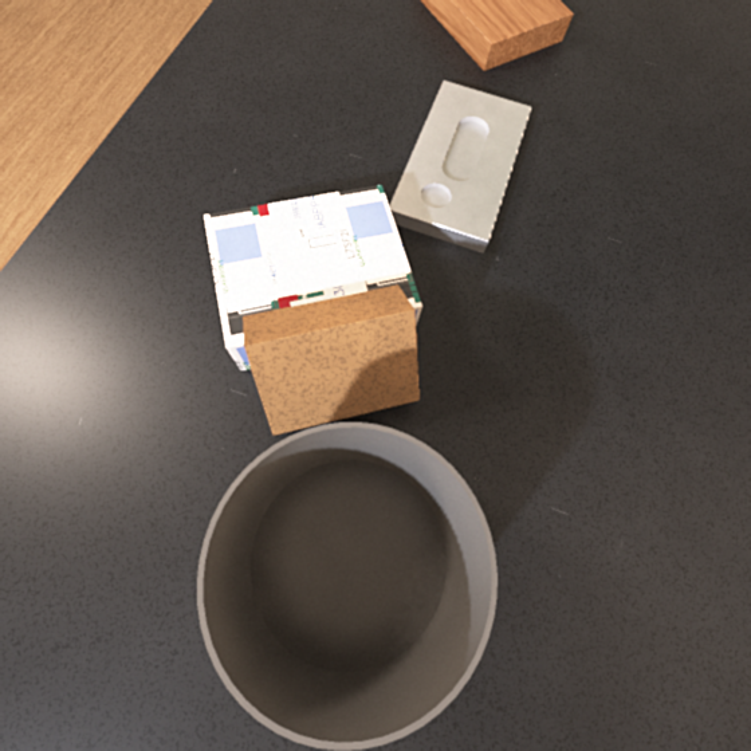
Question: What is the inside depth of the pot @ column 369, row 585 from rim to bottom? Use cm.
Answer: 10cm

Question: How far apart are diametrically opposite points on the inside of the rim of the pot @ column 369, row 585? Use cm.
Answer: 13cm

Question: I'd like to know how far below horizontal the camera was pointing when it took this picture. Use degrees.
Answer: 70°

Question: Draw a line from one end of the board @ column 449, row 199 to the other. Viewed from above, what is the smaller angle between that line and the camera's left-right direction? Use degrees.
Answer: 70°

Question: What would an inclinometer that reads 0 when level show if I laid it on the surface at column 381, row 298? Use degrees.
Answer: 33°

